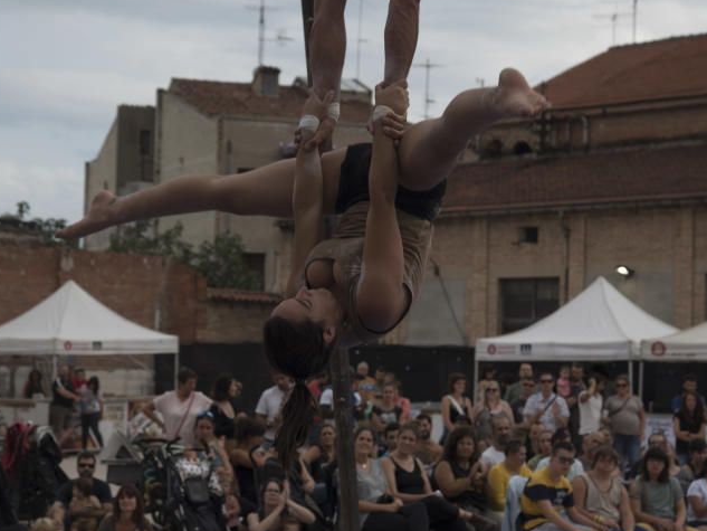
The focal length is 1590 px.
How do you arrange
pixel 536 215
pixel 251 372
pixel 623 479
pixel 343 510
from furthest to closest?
1. pixel 536 215
2. pixel 251 372
3. pixel 623 479
4. pixel 343 510

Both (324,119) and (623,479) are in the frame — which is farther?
(623,479)

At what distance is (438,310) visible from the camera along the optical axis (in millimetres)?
36395

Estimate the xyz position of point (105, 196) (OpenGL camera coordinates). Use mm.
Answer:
(-836, 234, -5346)

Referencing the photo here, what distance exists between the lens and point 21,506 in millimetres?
13720

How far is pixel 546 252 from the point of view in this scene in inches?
1354

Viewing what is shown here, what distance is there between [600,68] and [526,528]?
33.1m

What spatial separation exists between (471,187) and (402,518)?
2684cm

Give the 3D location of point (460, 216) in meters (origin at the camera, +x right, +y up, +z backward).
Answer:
(2.43, 1.11, -35.91)

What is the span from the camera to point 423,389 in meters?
29.0

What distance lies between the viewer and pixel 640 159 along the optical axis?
120 feet

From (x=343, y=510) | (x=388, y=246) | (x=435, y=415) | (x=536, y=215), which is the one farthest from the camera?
(x=536, y=215)

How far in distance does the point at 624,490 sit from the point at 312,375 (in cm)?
728

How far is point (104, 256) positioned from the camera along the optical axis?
32.5m

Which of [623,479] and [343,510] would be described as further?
[623,479]

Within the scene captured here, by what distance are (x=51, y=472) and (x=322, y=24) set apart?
9.42m

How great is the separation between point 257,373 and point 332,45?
24506 mm

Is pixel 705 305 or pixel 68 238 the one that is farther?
pixel 705 305

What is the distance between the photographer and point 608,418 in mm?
14978

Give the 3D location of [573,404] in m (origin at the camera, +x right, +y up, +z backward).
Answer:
(2.21, -1.39, -15.96)

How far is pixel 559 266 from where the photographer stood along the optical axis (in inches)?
1342

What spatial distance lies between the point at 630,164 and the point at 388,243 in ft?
106

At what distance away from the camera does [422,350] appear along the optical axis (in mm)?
29176
